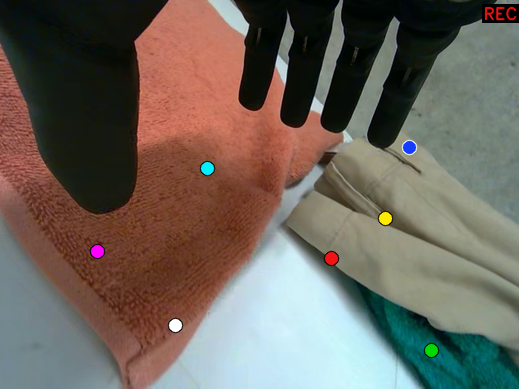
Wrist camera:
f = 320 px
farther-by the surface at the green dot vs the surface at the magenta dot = 84 mm
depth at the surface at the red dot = 214 mm
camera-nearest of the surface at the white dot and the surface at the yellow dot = the surface at the white dot
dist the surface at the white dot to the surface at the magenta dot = 44 mm
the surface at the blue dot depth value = 310 mm
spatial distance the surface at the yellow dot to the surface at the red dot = 49 mm
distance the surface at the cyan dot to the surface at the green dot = 190 mm
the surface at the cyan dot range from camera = 196 mm
